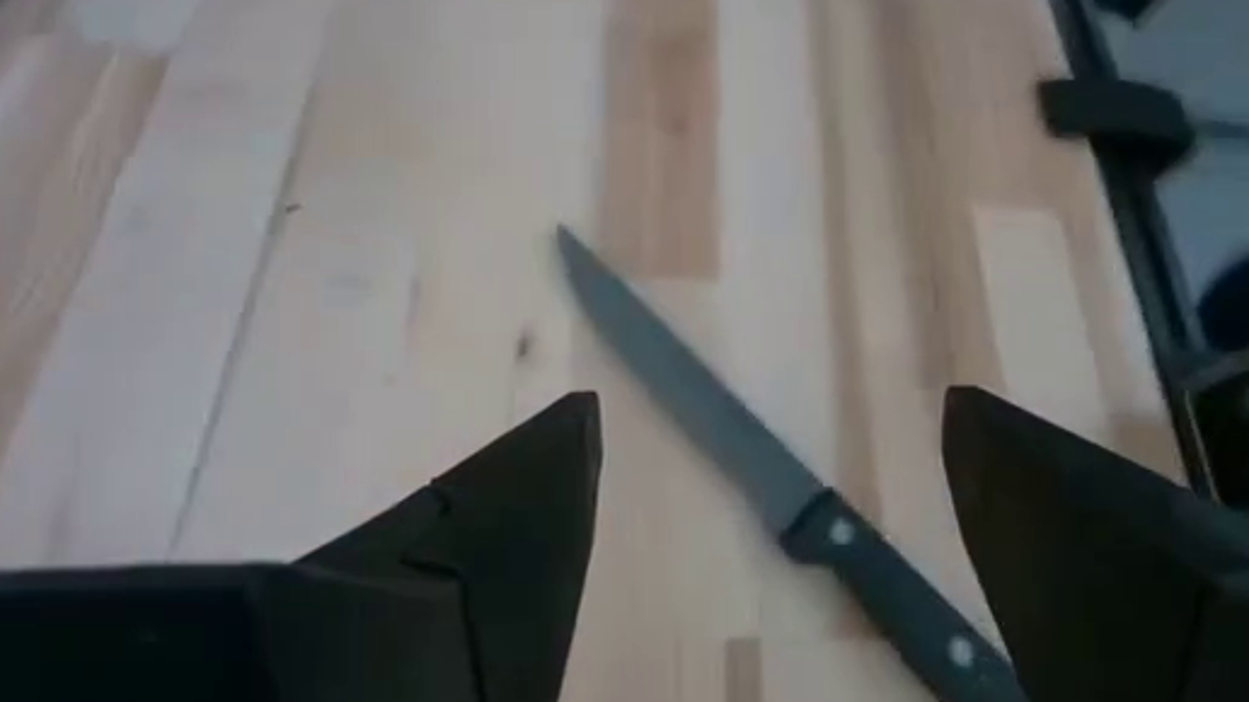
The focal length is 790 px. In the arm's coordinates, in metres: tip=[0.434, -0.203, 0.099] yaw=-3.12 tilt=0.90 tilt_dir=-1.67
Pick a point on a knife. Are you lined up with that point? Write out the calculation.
Knife: at (756, 463)
Where the gripper would land if it went straight down: (690, 582)
Error right in the image ≈ 0.018 m
Error up in the image ≈ 0.032 m
Image right, in the arm's axes = (cos(yaw), sin(yaw)) = (cos(-3.12), sin(-3.12)) = (-1.000, -0.022)
Image up, in the arm's axes = (-sin(yaw), cos(yaw)) = (0.022, -1.000)
Move = error right * image right + error up * image up = 0.018 * (-1.000, -0.022) + 0.032 * (0.022, -1.000) = (-0.017, -0.032) m
New position = tip + move = (0.434, -0.203) + (-0.017, -0.032) = (0.417, -0.235) m
Distance to move = sqrt((-0.017)^2 + (-0.032)^2) = 0.036 m
Lined up (within 0.02 m)? 0.036 >= 0.02, so no
